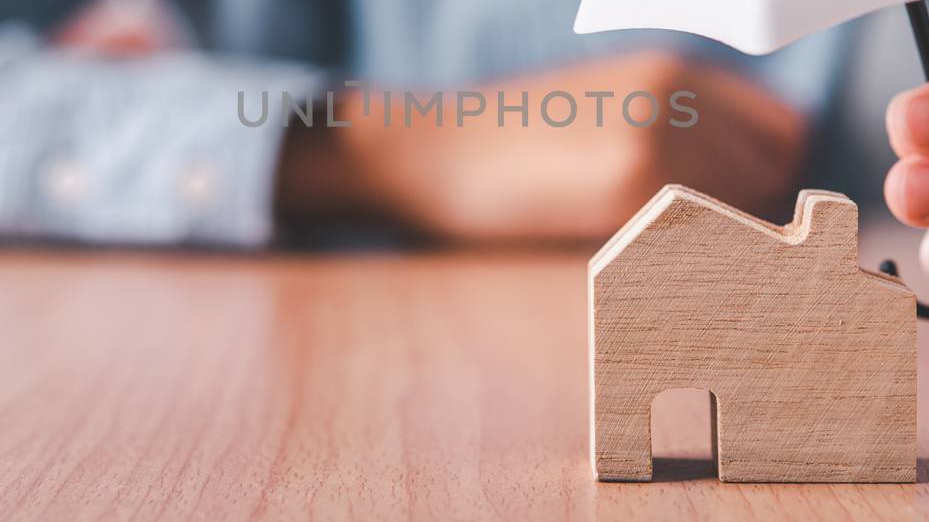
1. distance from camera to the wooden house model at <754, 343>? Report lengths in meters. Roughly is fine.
roughly 0.34 m
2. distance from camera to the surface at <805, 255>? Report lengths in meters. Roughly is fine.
roughly 0.33 m
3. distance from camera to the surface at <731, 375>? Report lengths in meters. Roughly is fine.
roughly 0.34 m
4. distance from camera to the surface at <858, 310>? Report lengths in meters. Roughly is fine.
roughly 0.34 m
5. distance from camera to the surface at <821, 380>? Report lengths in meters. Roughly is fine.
roughly 0.34 m
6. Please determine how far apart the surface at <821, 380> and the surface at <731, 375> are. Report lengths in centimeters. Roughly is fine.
roughly 2 cm
